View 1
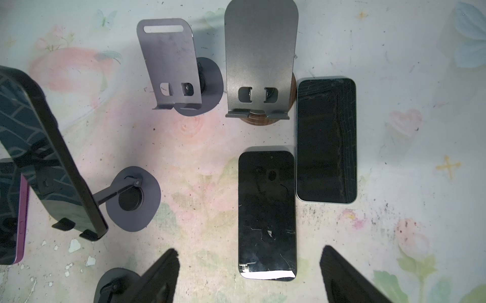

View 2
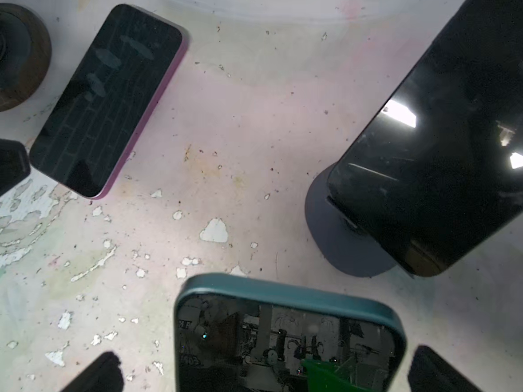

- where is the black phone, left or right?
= left
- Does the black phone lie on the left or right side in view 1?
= right
